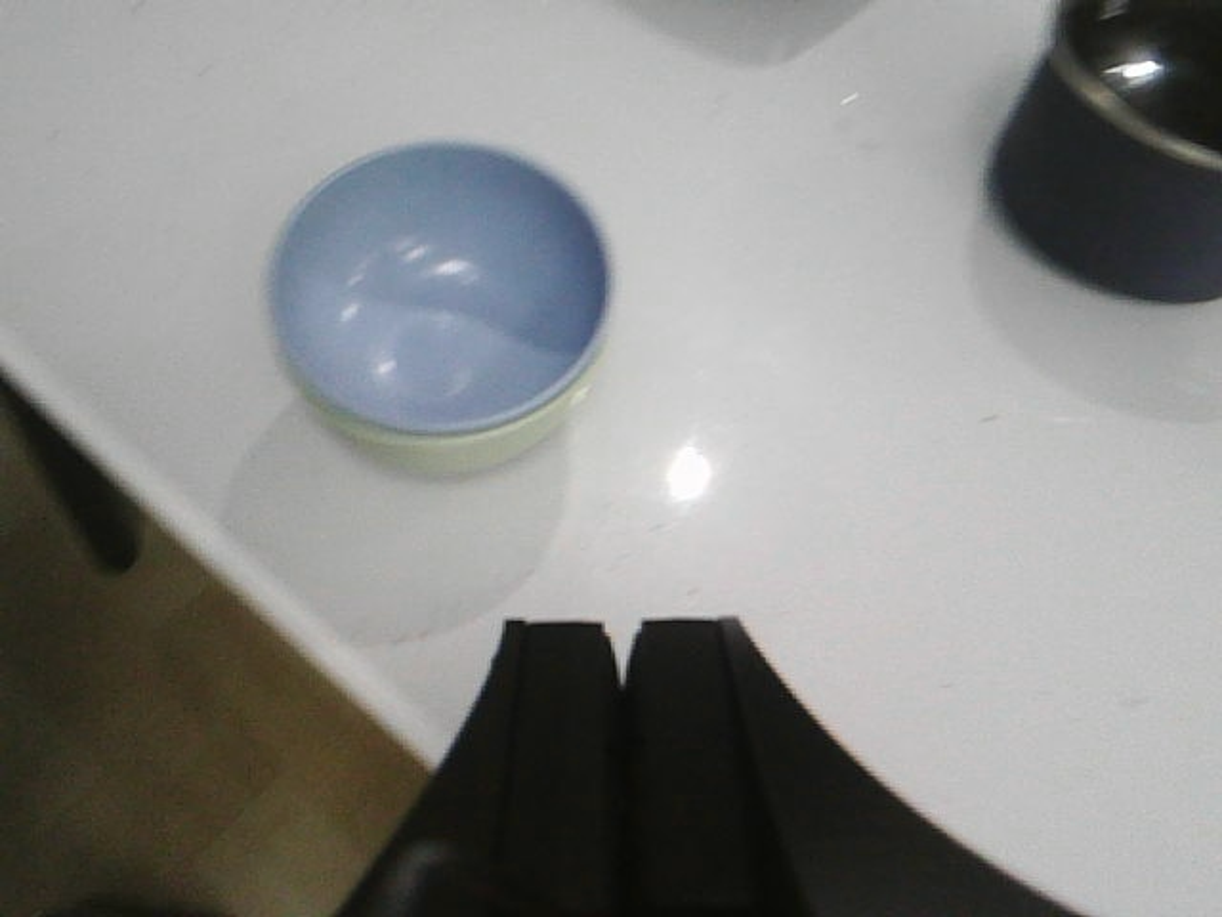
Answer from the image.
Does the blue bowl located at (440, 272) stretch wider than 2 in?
yes

